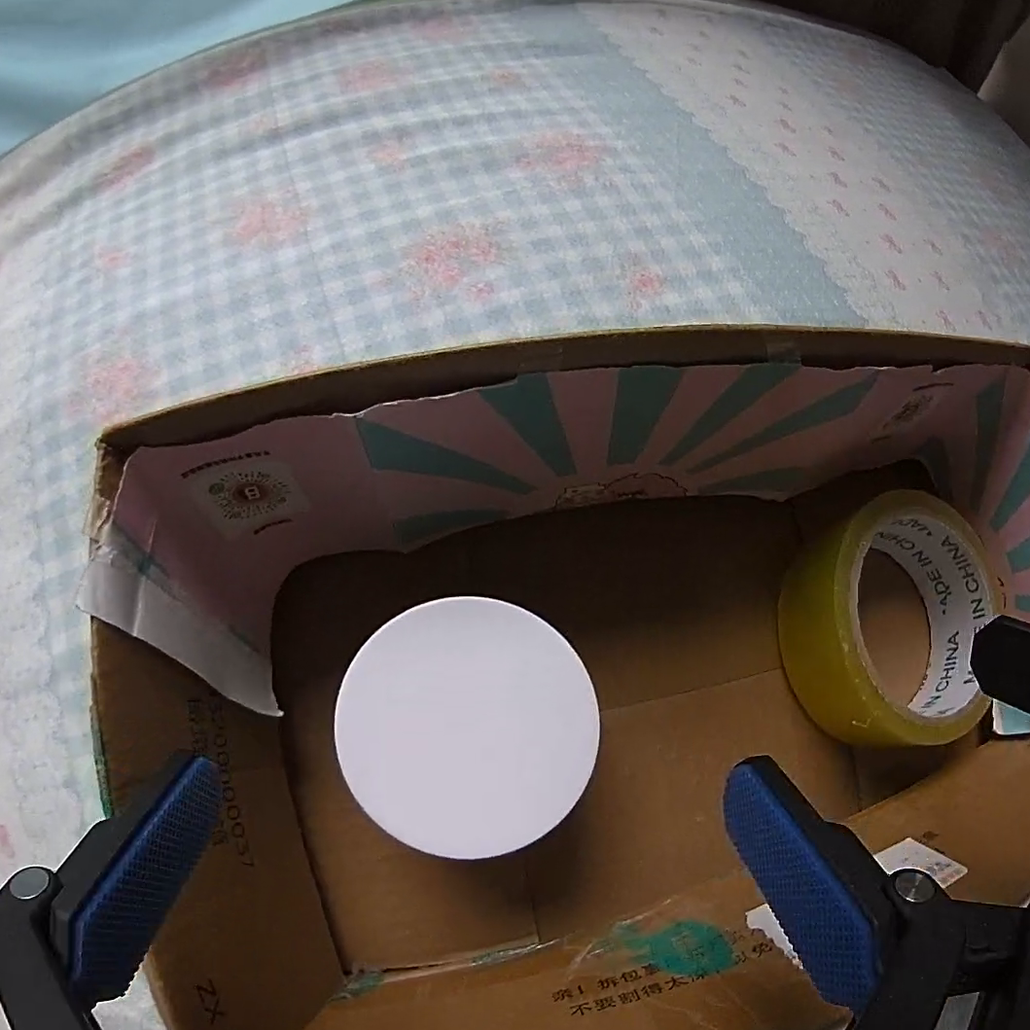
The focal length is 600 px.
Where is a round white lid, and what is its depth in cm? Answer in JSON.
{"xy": [466, 714], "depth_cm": 15.1}
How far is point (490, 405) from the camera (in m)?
0.14
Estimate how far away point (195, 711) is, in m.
0.14
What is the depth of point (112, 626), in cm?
11.8
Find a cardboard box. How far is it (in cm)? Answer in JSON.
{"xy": [353, 986], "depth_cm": 16.5}
